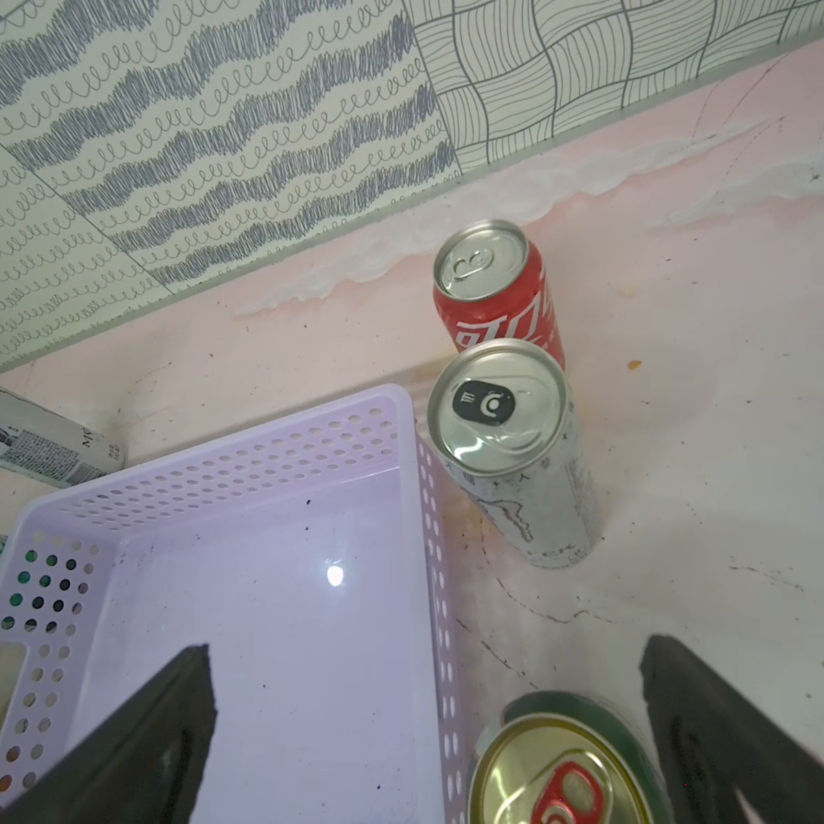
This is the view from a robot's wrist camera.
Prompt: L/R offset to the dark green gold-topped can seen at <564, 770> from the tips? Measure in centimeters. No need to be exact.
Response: About 4 centimetres right.

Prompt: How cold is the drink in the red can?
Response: Can't tell from the photo.

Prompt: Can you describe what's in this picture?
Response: A lavender plastic basket sits on a pale pink and white marbled surface with several drink cans around it, in front of a wall with a hand-drawn line pattern.

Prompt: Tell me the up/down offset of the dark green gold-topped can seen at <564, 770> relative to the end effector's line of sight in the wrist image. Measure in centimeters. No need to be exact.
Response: That's 7 centimetres down, gripper frame.

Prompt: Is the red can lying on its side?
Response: No, the red can is standing upright.

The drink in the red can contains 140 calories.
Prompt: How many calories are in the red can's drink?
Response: 140 calories.

